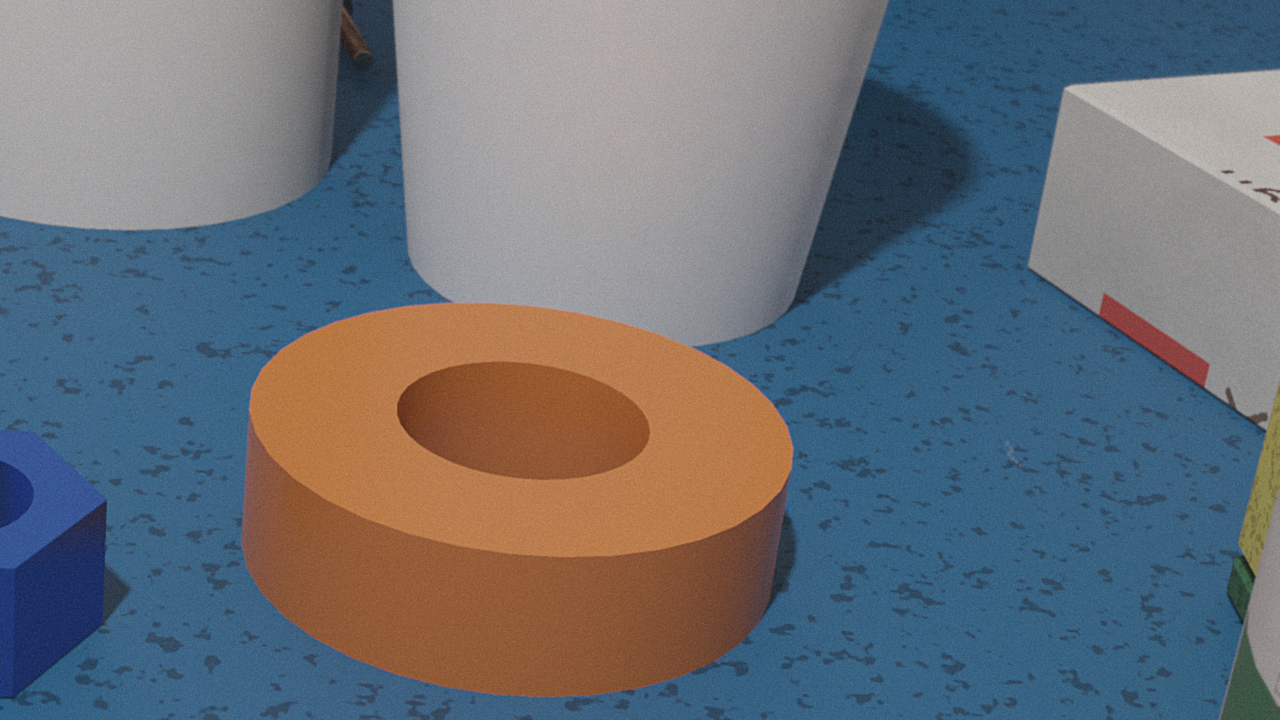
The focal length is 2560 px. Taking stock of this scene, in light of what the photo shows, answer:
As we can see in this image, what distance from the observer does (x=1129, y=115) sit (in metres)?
0.41

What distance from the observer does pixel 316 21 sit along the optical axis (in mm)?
415

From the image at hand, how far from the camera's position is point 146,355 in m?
0.37

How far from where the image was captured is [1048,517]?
356 millimetres

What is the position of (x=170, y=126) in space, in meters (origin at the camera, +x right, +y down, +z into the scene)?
(-0.073, -0.037, 0.400)

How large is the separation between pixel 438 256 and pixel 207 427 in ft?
0.19

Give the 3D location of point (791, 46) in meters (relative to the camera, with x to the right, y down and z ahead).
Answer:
(0.022, -0.045, 0.368)

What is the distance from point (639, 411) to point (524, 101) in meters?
0.06

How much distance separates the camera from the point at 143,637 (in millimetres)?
301

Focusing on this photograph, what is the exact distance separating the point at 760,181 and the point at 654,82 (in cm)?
2.6

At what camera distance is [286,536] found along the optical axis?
305mm

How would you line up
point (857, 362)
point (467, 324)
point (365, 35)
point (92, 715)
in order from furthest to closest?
point (365, 35) → point (857, 362) → point (467, 324) → point (92, 715)

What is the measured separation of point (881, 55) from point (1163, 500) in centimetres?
18.9

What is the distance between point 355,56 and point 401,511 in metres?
0.20

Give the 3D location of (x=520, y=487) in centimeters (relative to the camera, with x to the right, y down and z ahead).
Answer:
(-1.4, 1.5, 30.5)

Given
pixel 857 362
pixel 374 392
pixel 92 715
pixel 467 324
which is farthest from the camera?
pixel 857 362

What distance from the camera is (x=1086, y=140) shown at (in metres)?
0.42

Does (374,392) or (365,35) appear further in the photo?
(365,35)

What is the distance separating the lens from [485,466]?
0.34 meters

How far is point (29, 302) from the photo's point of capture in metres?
0.38

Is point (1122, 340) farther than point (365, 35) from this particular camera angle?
No

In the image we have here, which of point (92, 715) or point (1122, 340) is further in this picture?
point (1122, 340)

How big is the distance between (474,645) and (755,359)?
0.349ft
